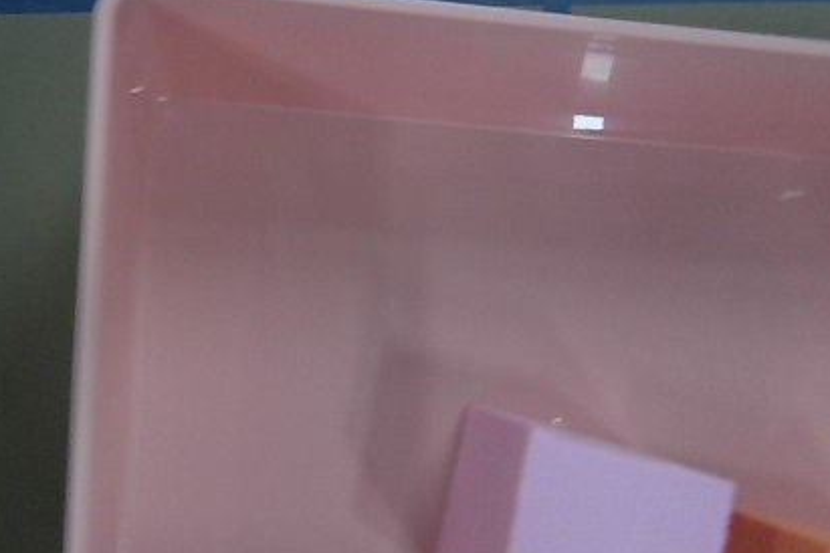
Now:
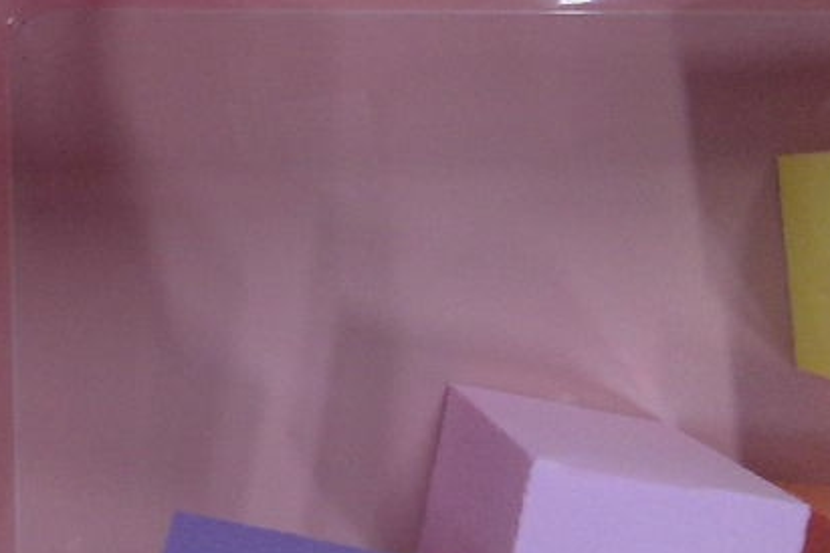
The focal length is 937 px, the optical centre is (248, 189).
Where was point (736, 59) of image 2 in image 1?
[688, 175]
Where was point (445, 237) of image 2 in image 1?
[466, 290]
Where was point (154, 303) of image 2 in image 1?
[244, 321]
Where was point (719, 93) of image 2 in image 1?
[676, 199]
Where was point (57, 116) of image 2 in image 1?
[185, 176]
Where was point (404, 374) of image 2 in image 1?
[431, 394]
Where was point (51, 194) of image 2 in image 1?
[175, 233]
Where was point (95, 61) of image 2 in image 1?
[216, 139]
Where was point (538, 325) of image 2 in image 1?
[535, 364]
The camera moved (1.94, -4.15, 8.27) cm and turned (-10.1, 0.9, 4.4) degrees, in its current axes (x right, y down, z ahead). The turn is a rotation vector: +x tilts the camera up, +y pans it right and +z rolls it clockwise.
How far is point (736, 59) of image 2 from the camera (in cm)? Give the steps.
Same point in image 1: (688, 175)
Lens distortion: small
Without the rotation = (688, 175) rotated by (10.1, -0.9, -4.4) degrees = (671, -26)
Parallax in y = -26 − 59 = -85 px
Pixels from centre = -26 − 189 = -215 px
Depth = (focal length × move down − pixels from centre × move ahead) / parallax = (937 × (-4.15) − (-215) × 8.27) / (-85) = (-3888.55 − (-1778.05)) / (-85) = -2110.5 / (-85) = 24.8 cm
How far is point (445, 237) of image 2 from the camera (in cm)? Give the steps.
Same point in image 1: (466, 290)
Lens distortion: small
Without the rotation = (466, 290) rotated by (10.1, -0.9, -4.4) degrees = (451, 108)
Parallax in y = 108 − 237 = -129 px
Pixels from centre = 108 − 189 = -81 px
Depth = (focal length × move down − pixels from centre × move ahead) / parallax = (937 × (-4.15) − (-81) × 8.27) / (-129) = (-3888.55 − (-669.87)) / (-129) = -3218.68 / (-129) = 25.0 cm
